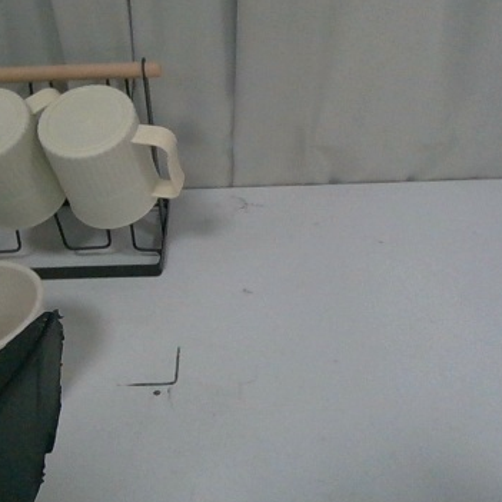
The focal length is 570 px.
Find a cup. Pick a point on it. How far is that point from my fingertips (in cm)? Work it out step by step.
Where the fingertips would meet: pixel (270, 315), depth ~ 10.0 cm
Cup: pixel (96, 143), depth ~ 41.2 cm
Forward = object depth - fingertip depth = 41.2 - 10.0 = 31.2 cm
Right of the fingertips ~ -10.1 cm
Down from the fingertips ~ -5.4 cm
Distance = sqrt(forward**2 + right**2 + down**2) = sqrt(31.2**2 + (-10.1)**2 + (-5.4)**2) = 33.2 cm
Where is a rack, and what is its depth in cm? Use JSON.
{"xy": [99, 255], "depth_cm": 52.6}
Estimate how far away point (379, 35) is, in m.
0.528
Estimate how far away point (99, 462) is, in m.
0.357
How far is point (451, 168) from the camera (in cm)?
63.0
